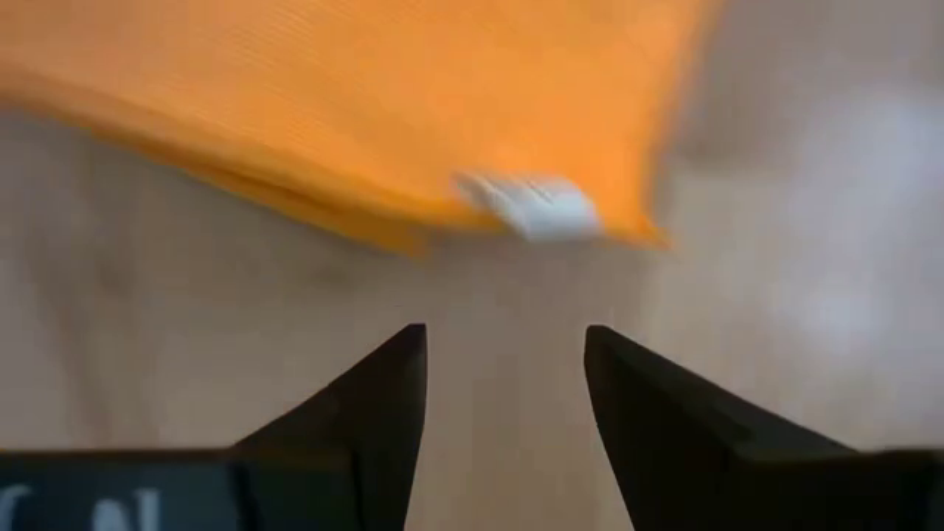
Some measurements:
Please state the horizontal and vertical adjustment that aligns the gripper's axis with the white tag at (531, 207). right: 0.4 centimetres, up: 2.7 centimetres
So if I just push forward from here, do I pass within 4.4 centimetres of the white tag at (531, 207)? yes
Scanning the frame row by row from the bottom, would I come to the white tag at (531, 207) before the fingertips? no
